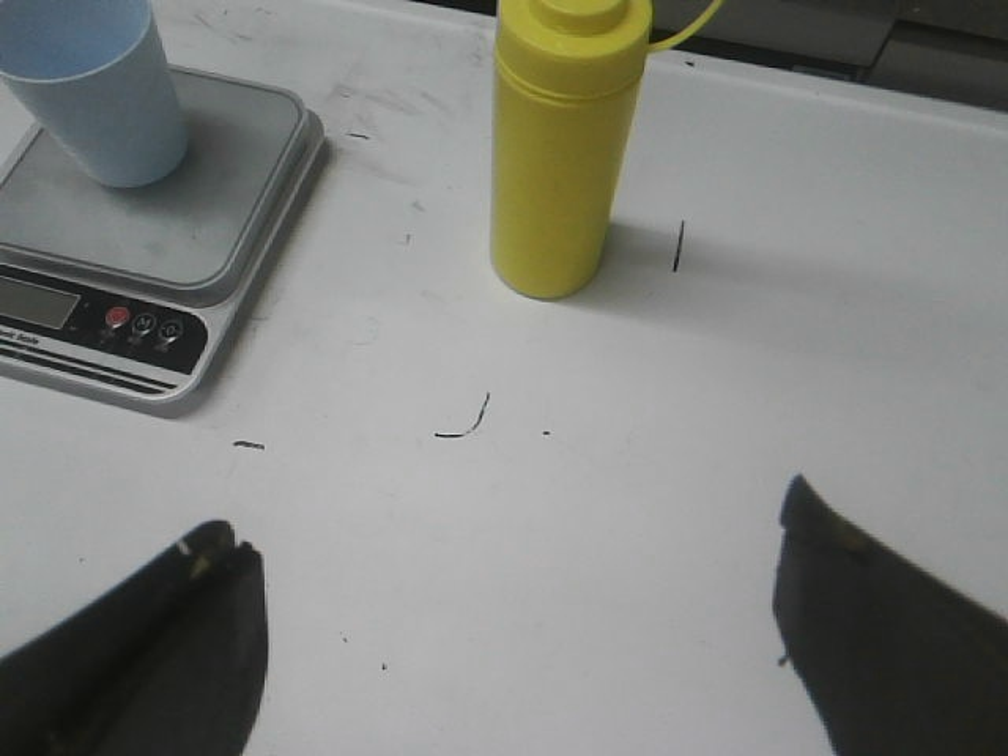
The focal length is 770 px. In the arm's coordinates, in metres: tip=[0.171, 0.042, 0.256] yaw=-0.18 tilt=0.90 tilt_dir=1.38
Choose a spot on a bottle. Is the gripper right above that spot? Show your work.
Bottle: pixel (569, 55)
Where the gripper would land: (510, 740)
Error right in the image ≈ 0.024 m
Error up in the image ≈ 0.213 m
Image right, in the arm's axes = (cos(yaw), sin(yaw)) = (cos(-0.18), sin(-0.18)) = (0.984, -0.179)
Image up, in the arm's axes = (-sin(yaw), cos(yaw)) = (0.179, 0.984)
Move = error right × image right + error up × image up = 0.024 × (0.984, -0.179) + 0.213 × (0.179, 0.984) = (0.062, 0.205) m
Goal = tip + move = (0.171, 0.042) + (0.062, 0.205) = (0.233, 0.247) m
Distance to move = √(0.062² + 0.205²) = 0.214 m
Lined up (within 0.02 m)? 0.214 ≥ 0.02, so no
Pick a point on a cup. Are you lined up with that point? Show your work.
Cup: pixel (117, 82)
Where the gripper would land: (510, 740)
Error right in the image ≈ -0.175 m
Error up in the image ≈ 0.261 m
Image right, in the arm's axes = (cos(yaw), sin(yaw)) = (cos(-0.18), sin(-0.18)) = (0.984, -0.179)
Image up, in the arm's axes = (-sin(yaw), cos(yaw)) = (0.179, 0.984)
Move = error right × image right + error up × image up = -0.175 × (0.984, -0.179) + 0.261 × (0.179, 0.984) = (-0.125, 0.288) m
Goal = tip + move = (0.171, 0.042) + (-0.125, 0.288) = (0.046, 0.330) m
Distance to move = √((-0.125)² + 0.288²) = 0.314 m
Lined up (within 0.02 m)? 0.314 ≥ 0.02, so no
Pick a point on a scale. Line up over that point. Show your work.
Scale: pixel (128, 284)
Where the gripper would land: (510, 740)
Error right in the image ≈ -0.193 m
Error up in the image ≈ 0.211 m
Image right, in the arm's axes = (cos(yaw), sin(yaw)) = (cos(-0.18), sin(-0.18)) = (0.984, -0.179)
Image up, in the arm's axes = (-sin(yaw), cos(yaw)) = (0.179, 0.984)
Move = error right × image right + error up × image up = -0.193 × (0.984, -0.179) + 0.211 × (0.179, 0.984) = (-0.152, 0.242) m
Goal = tip + move = (0.171, 0.042) + (-0.152, 0.242) = (0.019, 0.284) m
Distance to move = √((-0.152)² + 0.242²) = 0.286 m
Lined up already (within 0.02 m)? 0.286 ≥ 0.02, so no
